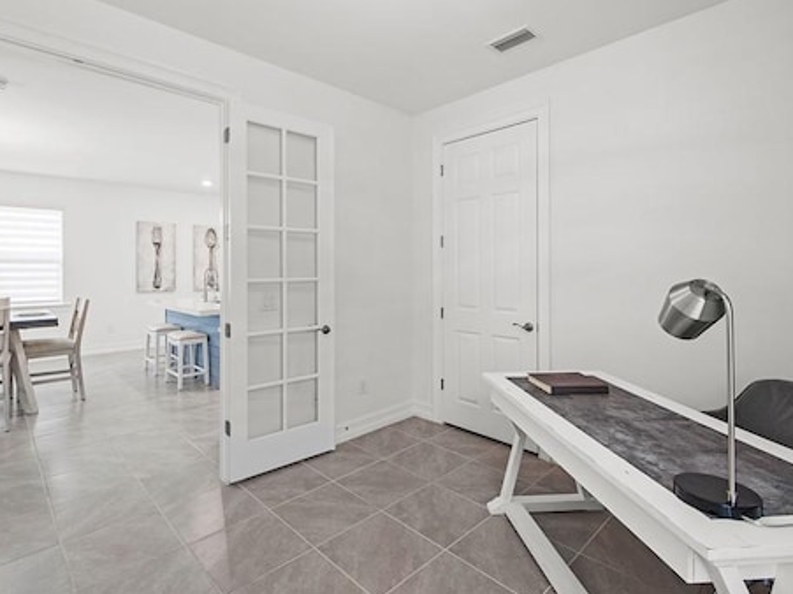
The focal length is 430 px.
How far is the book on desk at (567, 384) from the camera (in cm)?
198.3
